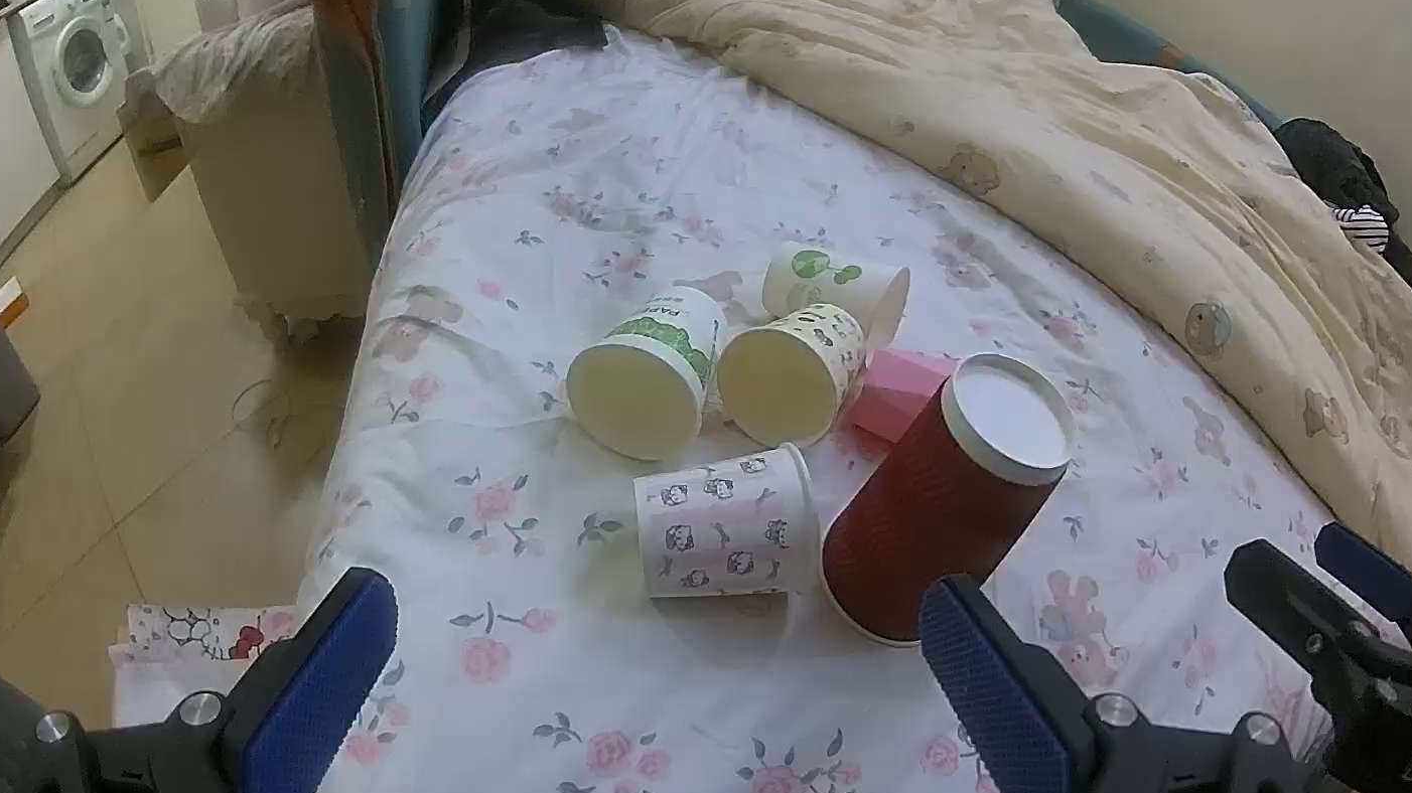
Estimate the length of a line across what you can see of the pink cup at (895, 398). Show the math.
Physical size ≈ 5.8 cm
Edges: (874, 442), (919, 352)
Apparent size = √((919 - 874)² + (442 - 352)²) = 101 px
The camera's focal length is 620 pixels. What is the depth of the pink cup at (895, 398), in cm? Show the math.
Depth = focal length × physical size / apparent size = 620 × 5.8 / 101 = 35.6 cm
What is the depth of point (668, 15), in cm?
81.2
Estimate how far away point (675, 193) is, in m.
0.509
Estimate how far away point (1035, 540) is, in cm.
31.1
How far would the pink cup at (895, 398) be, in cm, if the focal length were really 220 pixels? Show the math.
Depth = focal length × physical size / apparent size = 220 × 5.8 / 101 = 12.6 cm
